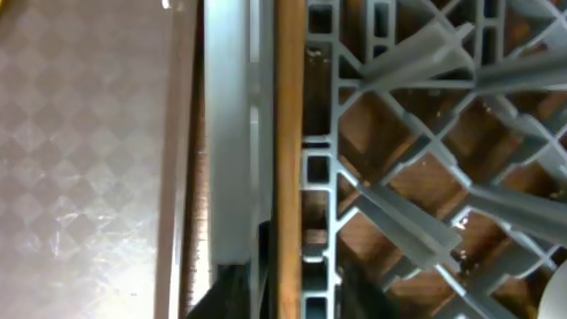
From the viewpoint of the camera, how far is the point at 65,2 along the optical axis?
17.3cm

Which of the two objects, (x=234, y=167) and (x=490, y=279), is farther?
(x=490, y=279)

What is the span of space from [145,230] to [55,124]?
0.217ft

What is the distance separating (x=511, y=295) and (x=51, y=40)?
10.01 inches

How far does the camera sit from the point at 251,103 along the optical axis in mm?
84

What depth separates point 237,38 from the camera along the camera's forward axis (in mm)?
80

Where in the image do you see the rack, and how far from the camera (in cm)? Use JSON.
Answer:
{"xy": [474, 101], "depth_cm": 18.0}

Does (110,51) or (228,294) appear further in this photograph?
(110,51)

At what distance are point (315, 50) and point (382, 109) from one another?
43mm

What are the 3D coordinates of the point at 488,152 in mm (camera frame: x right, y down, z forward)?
(101, -3, 183)

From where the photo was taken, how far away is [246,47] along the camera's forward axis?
81 mm

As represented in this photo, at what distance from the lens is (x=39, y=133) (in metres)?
0.178

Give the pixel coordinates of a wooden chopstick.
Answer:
(289, 124)

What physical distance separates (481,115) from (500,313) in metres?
0.091

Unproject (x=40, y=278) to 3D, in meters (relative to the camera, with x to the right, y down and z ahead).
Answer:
(-0.120, 0.059, 0.185)

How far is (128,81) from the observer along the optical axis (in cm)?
17.7

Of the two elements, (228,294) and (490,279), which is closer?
(228,294)

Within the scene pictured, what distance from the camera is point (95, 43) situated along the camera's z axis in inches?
6.88

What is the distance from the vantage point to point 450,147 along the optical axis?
18.3 cm
